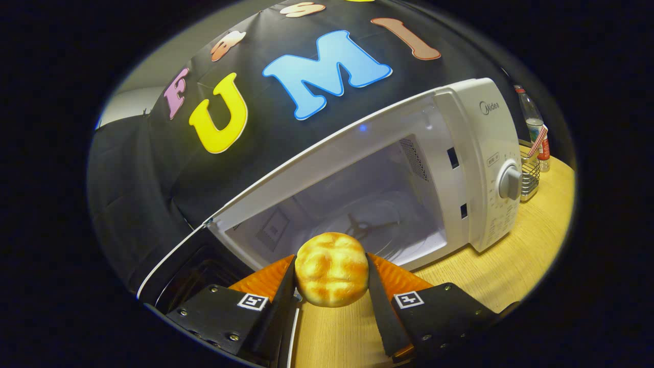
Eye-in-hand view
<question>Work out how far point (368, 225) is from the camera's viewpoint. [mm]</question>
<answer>313 millimetres</answer>
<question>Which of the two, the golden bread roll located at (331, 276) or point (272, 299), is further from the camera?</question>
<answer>the golden bread roll located at (331, 276)</answer>
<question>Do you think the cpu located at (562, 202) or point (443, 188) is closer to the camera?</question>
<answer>can't see any cpu</answer>
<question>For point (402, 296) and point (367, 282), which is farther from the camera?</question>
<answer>point (367, 282)</answer>
